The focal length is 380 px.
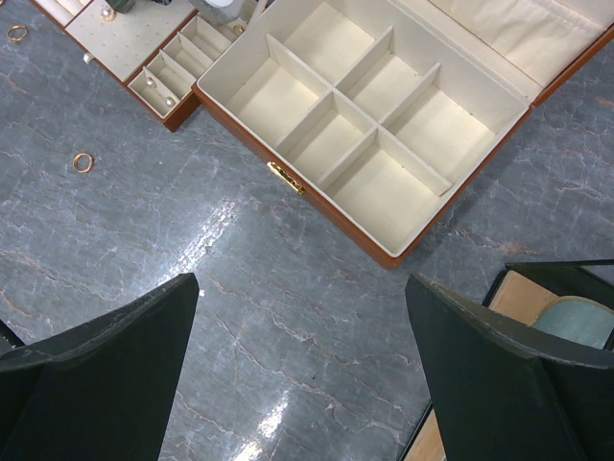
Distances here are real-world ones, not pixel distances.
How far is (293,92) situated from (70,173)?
24.0 centimetres

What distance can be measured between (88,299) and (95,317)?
1.9 centimetres

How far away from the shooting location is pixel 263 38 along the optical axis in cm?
34.5

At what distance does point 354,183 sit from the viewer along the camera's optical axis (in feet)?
1.16

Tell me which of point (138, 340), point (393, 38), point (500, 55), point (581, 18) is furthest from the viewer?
point (393, 38)

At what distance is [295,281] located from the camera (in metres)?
0.35

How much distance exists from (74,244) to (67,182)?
6.4 cm

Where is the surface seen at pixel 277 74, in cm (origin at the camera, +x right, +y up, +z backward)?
(-2.8, 15.6, -37.3)

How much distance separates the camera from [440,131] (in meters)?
0.36

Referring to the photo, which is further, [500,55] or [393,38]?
[393,38]

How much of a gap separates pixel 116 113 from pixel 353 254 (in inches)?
11.08

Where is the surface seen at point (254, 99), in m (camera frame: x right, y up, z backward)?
(-0.050, 0.131, -0.371)

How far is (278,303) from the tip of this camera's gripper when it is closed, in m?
0.21

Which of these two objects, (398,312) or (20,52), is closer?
(398,312)

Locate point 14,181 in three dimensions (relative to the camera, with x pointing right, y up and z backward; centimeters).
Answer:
(-29.9, 5.2, -38.2)

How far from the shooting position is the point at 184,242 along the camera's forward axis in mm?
363

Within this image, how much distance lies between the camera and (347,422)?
1.090 feet

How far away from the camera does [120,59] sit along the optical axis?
36.6cm

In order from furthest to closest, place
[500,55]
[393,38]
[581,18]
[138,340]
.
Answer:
1. [393,38]
2. [500,55]
3. [581,18]
4. [138,340]

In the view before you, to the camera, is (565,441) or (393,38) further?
(393,38)

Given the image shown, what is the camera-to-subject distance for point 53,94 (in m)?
0.39

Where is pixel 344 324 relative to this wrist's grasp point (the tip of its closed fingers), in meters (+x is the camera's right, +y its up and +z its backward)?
(0.038, -0.064, -0.195)

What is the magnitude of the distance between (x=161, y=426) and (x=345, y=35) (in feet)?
1.23

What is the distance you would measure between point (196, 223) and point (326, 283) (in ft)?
0.46

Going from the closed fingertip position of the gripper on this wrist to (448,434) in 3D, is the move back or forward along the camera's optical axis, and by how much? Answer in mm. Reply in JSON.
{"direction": "back", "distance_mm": 40}

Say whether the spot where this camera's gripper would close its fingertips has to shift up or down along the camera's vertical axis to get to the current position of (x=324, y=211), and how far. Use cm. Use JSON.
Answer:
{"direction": "up", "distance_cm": 3.8}

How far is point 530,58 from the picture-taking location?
290 millimetres
